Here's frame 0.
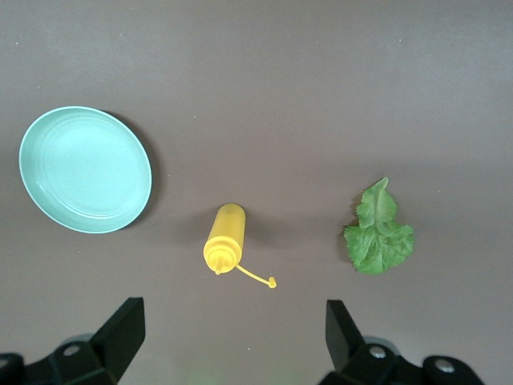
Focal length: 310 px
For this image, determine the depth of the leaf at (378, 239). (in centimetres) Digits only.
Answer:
52.3
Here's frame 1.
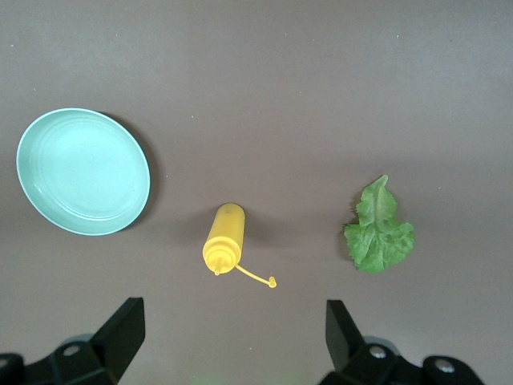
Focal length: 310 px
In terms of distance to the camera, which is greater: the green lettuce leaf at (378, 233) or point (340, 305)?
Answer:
green lettuce leaf at (378, 233)
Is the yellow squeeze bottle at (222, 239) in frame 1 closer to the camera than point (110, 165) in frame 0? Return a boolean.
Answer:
True
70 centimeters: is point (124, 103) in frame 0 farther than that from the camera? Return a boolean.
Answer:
False
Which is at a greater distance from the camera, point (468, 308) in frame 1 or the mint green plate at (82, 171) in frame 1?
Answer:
point (468, 308) in frame 1
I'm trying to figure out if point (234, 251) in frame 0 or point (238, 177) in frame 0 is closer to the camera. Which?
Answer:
point (234, 251) in frame 0
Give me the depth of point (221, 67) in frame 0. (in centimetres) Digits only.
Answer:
44.9
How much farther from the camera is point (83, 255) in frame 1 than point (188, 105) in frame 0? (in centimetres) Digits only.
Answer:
7.0
